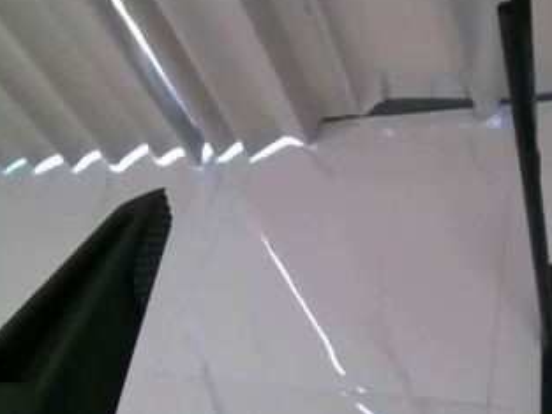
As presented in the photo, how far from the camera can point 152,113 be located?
1.925m

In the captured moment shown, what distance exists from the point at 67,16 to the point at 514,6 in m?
1.438

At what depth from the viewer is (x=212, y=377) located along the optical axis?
1360mm

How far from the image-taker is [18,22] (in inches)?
71.81

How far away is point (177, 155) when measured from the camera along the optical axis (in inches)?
80.25

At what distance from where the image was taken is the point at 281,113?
1807mm

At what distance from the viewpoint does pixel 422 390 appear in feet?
3.724

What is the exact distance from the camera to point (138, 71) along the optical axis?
177.9 centimetres

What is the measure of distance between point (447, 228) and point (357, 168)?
373 millimetres

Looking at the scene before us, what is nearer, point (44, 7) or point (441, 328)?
point (441, 328)

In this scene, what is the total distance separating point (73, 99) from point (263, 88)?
0.683m

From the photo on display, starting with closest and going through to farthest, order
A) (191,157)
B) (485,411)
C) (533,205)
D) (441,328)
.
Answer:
(533,205) < (485,411) < (441,328) < (191,157)

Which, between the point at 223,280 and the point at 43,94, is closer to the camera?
the point at 223,280

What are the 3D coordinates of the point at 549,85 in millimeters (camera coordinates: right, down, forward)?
(771, -344, 1552)

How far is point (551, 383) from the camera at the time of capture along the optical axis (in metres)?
1.006

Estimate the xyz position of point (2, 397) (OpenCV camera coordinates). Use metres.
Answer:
(-0.063, 0.044, 0.139)

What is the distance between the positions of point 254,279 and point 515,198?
0.700 metres

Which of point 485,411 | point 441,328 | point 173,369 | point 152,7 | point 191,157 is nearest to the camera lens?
point 485,411

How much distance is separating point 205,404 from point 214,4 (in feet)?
3.386

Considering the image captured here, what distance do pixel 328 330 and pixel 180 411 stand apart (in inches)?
15.06

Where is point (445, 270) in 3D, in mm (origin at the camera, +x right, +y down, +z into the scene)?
(399, 150, 1314)

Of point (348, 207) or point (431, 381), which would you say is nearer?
point (431, 381)

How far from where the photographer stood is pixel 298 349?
1321 millimetres
